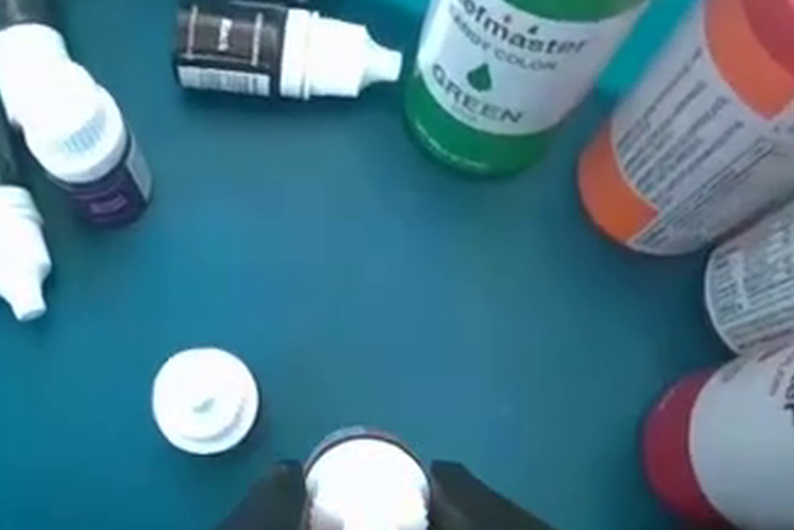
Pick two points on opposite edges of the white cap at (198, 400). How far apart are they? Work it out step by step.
Real size ≈ 1.8 cm
Edge pixels: (152, 400), (260, 400)
Size in pixels = 260 - 152 = 108 px
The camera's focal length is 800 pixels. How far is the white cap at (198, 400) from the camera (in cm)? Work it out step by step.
Distance from the camera = focal length × real size / size in pixels = 800 × 1.8 / 108 = 13.3 cm
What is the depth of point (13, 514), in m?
0.166
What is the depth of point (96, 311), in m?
0.173
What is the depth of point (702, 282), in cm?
17.2
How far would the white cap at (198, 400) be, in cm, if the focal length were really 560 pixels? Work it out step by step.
Distance from the camera = focal length × real size / size in pixels = 560 × 1.8 / 108 = 9.3 cm
